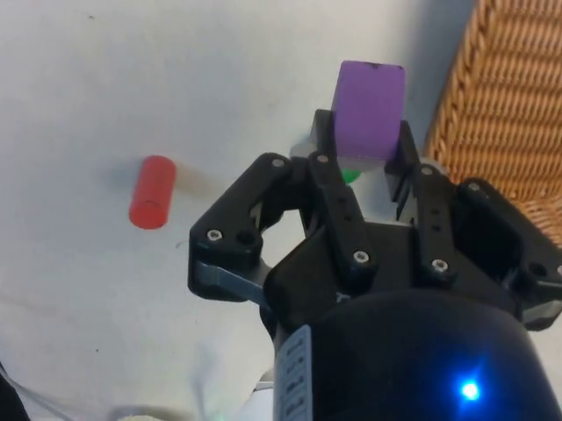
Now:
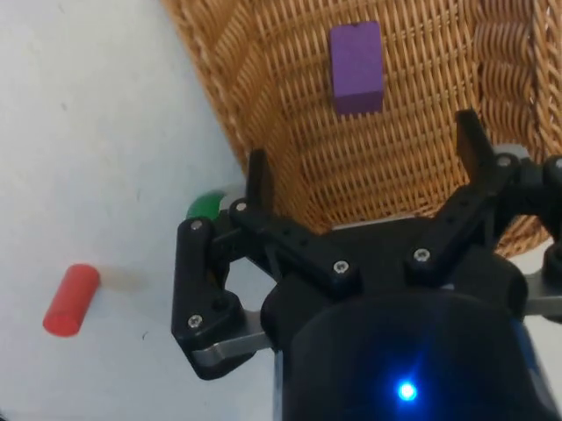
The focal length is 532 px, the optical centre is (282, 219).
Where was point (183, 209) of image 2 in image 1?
[302, 136]
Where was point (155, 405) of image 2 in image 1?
[144, 313]
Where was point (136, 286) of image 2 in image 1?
[205, 195]
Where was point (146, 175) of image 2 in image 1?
[289, 92]
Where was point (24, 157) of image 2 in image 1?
[179, 29]
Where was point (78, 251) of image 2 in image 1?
[170, 143]
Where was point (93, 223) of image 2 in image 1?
[205, 120]
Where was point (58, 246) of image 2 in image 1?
[152, 131]
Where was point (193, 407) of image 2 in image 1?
[182, 323]
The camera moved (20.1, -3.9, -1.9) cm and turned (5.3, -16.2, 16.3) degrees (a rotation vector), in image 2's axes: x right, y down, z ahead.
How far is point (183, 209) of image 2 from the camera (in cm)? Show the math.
In image 1: (302, 136)
Lens distortion: small
Without the rotation = (302, 136) rotated by (-5.3, 16.2, -16.3) degrees = (437, 159)
Disparity in x = 437 - 183 = 254 px
Pixels from centre = 437 - 282 = 155 px
Depth = (focal length × move right - pixels from centre × move ahead) / disparity = (532 × 20.1 - 155 × (-1.9)) / 254 = (10693.2 - (-294.5)) / 254 = 10987.7 / 254 = 43.3 cm
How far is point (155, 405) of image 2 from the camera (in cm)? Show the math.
In image 1: (144, 313)
Lens distortion: small
Without the rotation = (144, 313) rotated by (-5.3, 16.2, -16.3) degrees = (333, 375)
Disparity in x = 333 - 155 = 178 px
Pixels from centre = 333 - 282 = 51 px
Depth = (focal length × move right - pixels from centre × move ahead) / disparity = (532 × 20.1 - 51 × (-1.9)) / 178 = (10693.2 - (-96.9)) / 178 = 10790.1 / 178 = 60.6 cm
